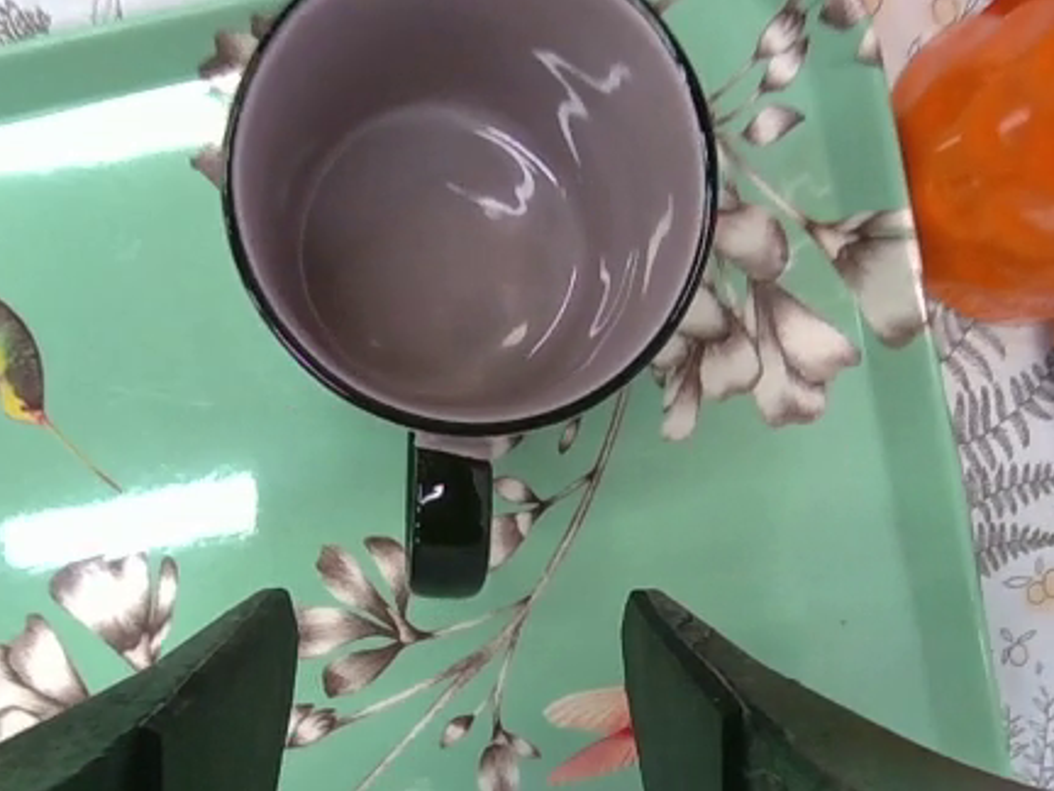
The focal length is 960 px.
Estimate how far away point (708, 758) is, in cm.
9.9
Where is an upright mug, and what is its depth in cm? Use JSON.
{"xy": [467, 167], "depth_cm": 23.0}
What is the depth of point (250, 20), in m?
0.244
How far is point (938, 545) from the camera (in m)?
0.271
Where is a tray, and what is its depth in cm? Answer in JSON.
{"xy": [840, 592], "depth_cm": 27.6}
